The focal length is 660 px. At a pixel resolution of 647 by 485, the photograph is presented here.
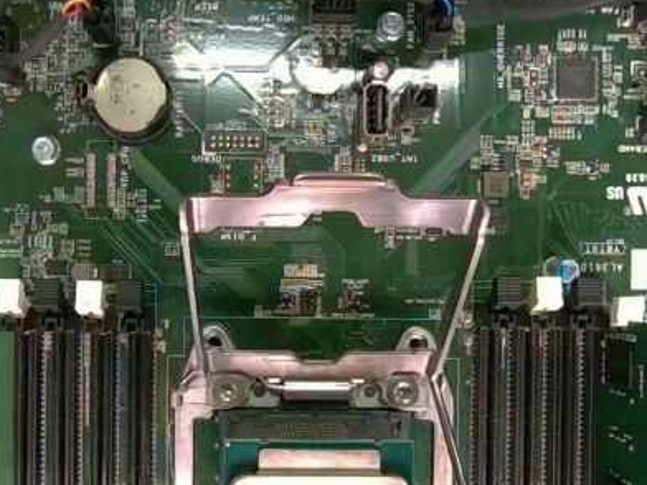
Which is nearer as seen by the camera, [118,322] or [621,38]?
[118,322]

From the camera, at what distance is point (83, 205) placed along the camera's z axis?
17.7 centimetres

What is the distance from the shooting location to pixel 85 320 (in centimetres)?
16.4

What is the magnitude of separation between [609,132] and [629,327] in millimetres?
58

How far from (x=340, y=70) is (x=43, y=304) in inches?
3.97

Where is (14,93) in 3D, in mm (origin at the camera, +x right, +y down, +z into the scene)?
(-86, -41, 178)

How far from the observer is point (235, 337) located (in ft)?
0.581

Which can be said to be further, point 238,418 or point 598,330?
point 598,330

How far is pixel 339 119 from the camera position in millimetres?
184

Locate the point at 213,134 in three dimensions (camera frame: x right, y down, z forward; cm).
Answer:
(-3.0, -3.0, 18.1)

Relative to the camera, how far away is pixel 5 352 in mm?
169

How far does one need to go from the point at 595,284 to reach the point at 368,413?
6.6 cm

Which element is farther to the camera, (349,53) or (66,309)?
(349,53)

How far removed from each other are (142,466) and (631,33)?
18.1cm

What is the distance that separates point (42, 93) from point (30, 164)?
0.065ft

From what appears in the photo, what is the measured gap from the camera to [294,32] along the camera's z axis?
18.5 cm

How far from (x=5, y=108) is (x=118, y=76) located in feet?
0.110

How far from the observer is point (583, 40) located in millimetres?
191

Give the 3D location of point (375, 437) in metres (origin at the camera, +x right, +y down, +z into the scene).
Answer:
(0.012, 0.046, 0.152)

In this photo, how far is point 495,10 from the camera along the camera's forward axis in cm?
17.5

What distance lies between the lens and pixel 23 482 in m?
0.167
